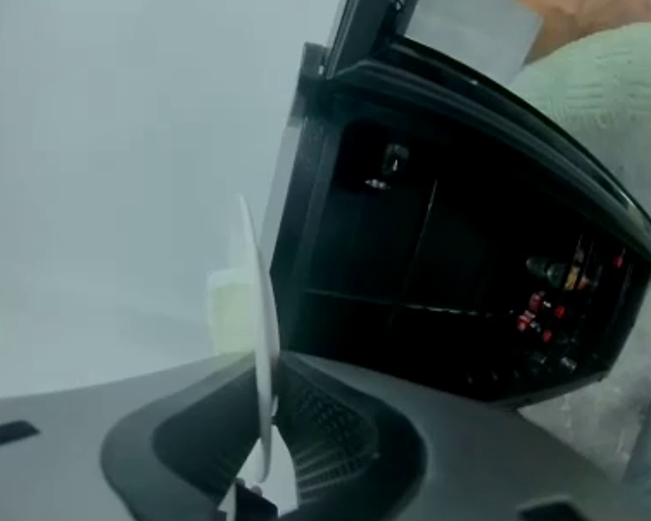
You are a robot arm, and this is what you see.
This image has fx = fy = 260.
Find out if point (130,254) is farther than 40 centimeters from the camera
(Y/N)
Y

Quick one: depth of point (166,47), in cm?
about 47.5 centimeters

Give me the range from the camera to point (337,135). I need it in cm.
about 19.2 centimeters

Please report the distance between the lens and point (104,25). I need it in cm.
about 39.3 centimeters

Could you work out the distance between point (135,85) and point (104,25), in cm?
about 24.2 centimeters

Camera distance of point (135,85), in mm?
about 489 millimeters

